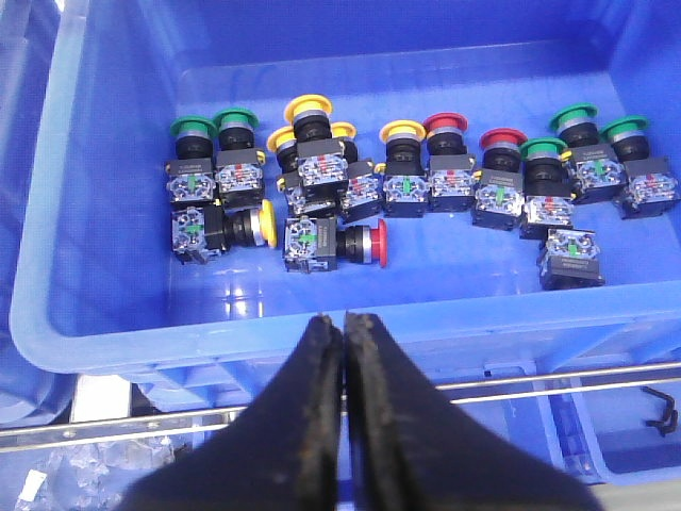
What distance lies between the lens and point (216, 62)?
484 mm

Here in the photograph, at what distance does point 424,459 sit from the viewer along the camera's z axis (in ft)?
0.207

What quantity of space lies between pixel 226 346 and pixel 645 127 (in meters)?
0.387

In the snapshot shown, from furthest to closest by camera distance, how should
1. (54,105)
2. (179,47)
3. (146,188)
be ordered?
(179,47) → (146,188) → (54,105)

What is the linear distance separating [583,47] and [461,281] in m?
0.273

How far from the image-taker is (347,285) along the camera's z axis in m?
0.397

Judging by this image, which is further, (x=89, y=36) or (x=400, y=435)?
(x=89, y=36)

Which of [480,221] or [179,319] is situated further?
[480,221]

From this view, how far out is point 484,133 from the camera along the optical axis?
1.502ft

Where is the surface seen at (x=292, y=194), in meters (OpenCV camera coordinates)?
(-0.038, -0.029, 0.401)

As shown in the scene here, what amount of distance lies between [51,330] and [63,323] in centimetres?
1.6

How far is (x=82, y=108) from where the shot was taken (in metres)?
0.285

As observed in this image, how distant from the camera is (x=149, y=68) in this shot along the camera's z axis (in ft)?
1.328

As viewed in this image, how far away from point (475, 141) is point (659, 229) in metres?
0.159

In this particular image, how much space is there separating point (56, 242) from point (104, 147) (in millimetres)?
83

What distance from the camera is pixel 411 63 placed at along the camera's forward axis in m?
0.493

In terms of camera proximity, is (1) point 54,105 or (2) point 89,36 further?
(2) point 89,36

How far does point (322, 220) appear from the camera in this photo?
1.276 feet

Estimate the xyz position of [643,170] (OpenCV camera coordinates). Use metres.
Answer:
(0.231, -0.047, 0.403)

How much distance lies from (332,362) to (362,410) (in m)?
0.015

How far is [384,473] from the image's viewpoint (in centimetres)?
7.2

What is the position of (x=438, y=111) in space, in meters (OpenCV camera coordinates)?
(0.088, -0.108, 0.470)

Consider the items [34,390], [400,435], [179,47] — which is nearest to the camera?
[400,435]
